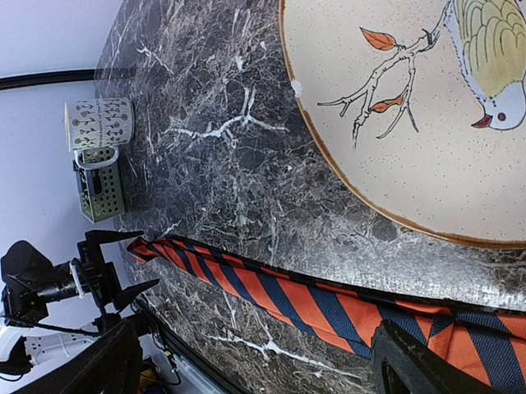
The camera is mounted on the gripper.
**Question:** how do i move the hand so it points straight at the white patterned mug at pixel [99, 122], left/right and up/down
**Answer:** 25.7 cm to the left / 2.4 cm up.

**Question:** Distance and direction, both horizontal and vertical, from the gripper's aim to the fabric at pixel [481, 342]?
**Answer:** 11.4 cm to the right / 2.1 cm down.

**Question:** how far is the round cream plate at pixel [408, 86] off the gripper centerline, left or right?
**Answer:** 7.2 cm to the right.

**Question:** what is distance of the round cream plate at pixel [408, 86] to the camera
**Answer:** Around 11.3 cm.

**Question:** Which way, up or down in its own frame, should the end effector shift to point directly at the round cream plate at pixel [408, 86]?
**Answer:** Up.

